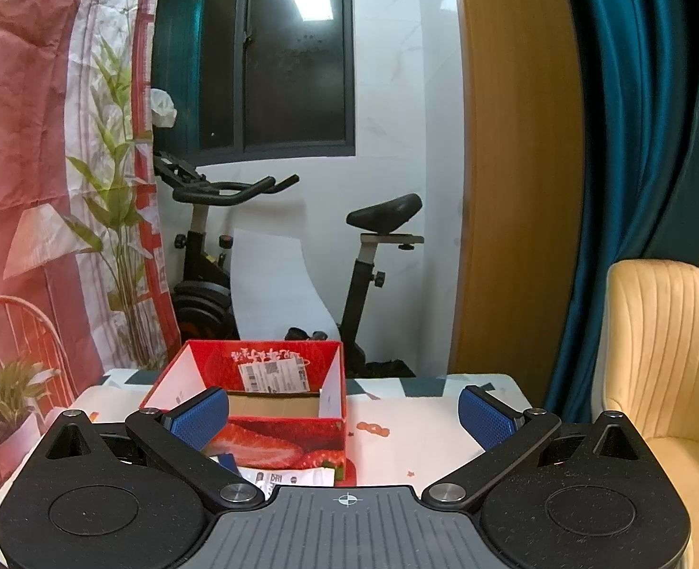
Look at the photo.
(1) Now determine: pixel (200, 126) or pixel (493, 349), which is farther from the camera?
Solution: Pixel (200, 126).
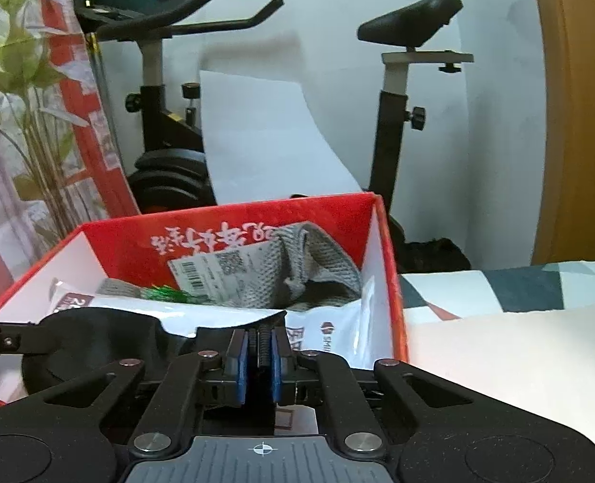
(2) Now determine: pixel (450, 256) or pixel (8, 337), which is farther from the camera?
Solution: Pixel (450, 256).
